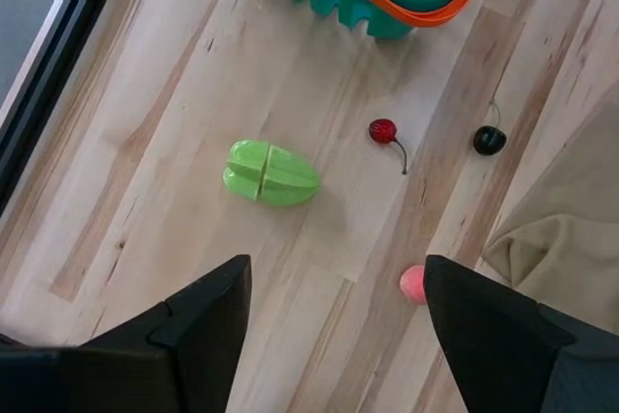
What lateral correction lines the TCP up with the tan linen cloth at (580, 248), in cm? Right: 21.4 cm.
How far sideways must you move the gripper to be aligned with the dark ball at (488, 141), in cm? Right: 13.8 cm.
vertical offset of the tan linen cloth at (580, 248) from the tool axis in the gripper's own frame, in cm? Down: 8.0 cm.
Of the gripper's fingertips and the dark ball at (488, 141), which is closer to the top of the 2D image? The dark ball at (488, 141).
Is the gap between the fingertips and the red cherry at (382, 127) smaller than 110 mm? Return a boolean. False
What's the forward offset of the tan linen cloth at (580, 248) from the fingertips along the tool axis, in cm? 18.2 cm.
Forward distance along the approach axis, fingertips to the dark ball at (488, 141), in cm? 21.7 cm.
